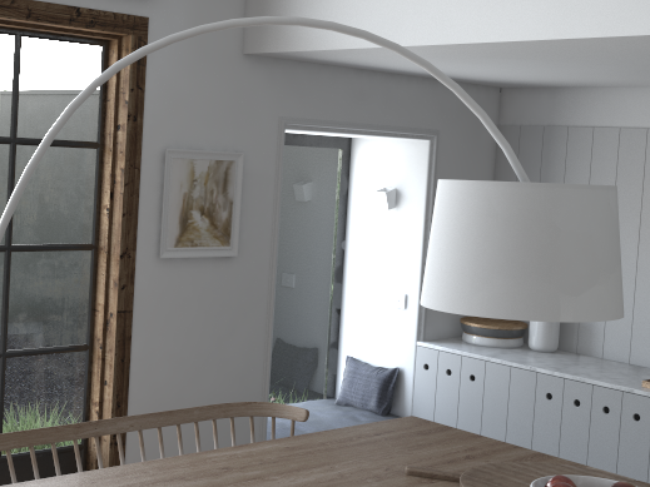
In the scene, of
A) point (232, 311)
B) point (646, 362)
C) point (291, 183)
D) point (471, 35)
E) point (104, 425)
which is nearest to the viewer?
point (104, 425)

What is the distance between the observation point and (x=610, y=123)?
5801mm

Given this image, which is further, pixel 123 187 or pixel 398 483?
pixel 123 187

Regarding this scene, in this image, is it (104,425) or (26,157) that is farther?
(26,157)

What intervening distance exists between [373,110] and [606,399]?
1.78 m

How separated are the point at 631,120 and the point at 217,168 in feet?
7.27

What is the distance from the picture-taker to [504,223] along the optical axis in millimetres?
2361

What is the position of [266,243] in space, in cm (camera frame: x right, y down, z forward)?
(-28, 0, 516)

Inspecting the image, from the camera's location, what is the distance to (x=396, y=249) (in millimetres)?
6097

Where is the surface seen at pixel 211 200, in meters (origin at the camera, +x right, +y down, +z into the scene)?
(-0.51, -0.19, 4.88)

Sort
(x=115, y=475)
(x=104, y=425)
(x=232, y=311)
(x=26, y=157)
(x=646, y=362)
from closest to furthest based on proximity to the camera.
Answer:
(x=115, y=475) < (x=104, y=425) < (x=26, y=157) < (x=232, y=311) < (x=646, y=362)

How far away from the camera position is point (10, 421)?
4.47 metres

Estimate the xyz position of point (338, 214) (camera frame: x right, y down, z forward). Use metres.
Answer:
(0.07, -0.16, 6.31)

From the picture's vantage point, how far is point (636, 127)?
224 inches

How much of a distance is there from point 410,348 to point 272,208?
1.33 m

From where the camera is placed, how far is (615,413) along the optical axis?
16.9ft

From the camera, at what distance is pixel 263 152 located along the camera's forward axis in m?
5.09

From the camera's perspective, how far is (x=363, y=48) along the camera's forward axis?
4413mm

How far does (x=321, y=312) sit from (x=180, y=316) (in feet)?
5.18

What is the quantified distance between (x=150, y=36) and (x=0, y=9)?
0.70 m

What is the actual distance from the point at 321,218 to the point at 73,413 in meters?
2.06

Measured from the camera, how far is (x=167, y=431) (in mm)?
4866

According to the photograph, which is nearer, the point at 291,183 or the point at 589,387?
the point at 589,387
